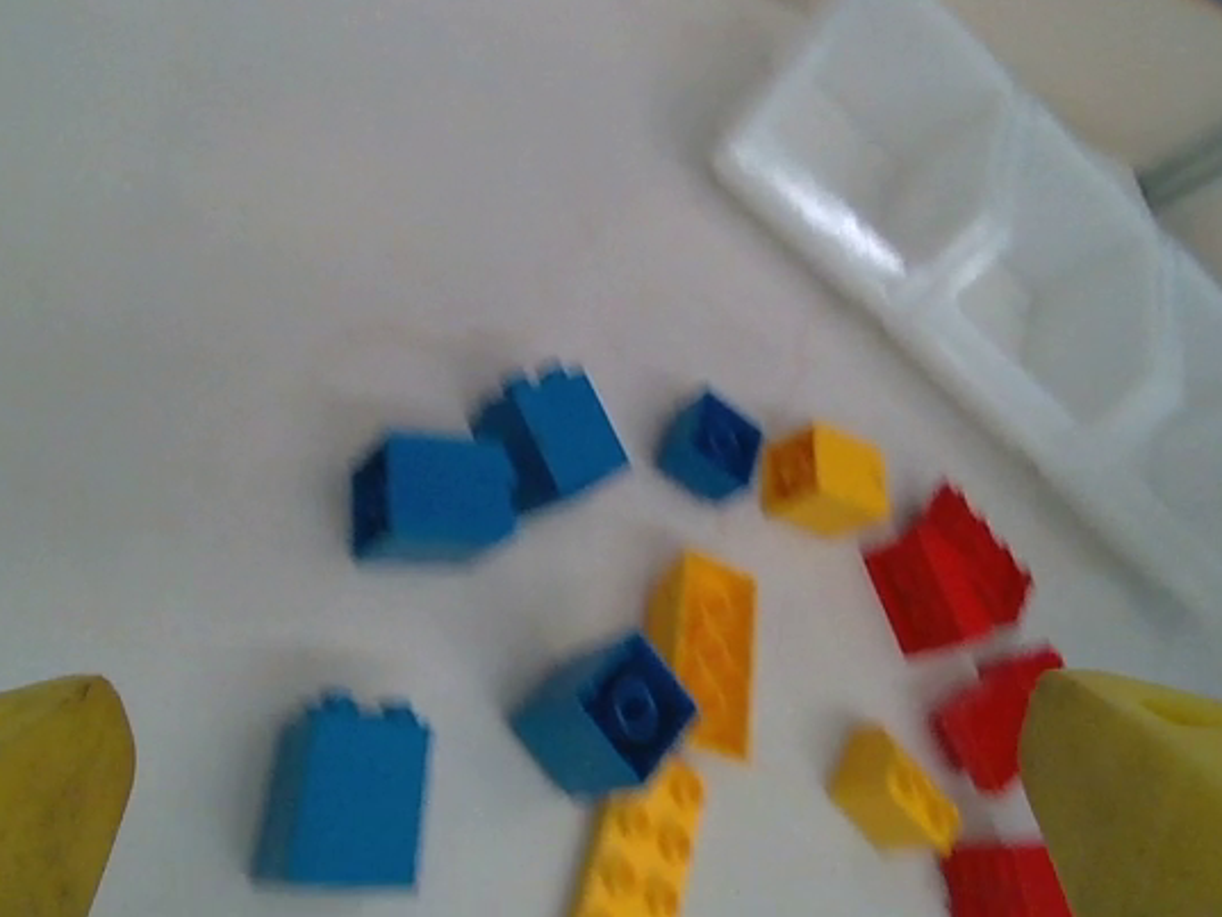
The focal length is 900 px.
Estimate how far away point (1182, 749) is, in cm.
7.1
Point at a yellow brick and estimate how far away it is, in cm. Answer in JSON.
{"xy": [822, 478], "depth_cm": 34.3}
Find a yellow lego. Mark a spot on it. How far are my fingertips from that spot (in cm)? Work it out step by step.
Where the fingertips would meet: pixel (573, 720), depth ≈ 9.4 cm
Yellow lego: pixel (702, 604), depth ≈ 30.0 cm
Forward = object depth − fingertip depth = 30.0 − 9.4 = 20.6 cm
Right of the fingertips ≈ 4.7 cm
Down from the fingertips ≈ 3.8 cm
Straight-line distance = √(forward² + right² + down²) = √(20.6² + 4.7² + 3.8²) = 21.5 cm
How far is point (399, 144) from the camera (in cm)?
34.6
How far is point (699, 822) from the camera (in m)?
0.29
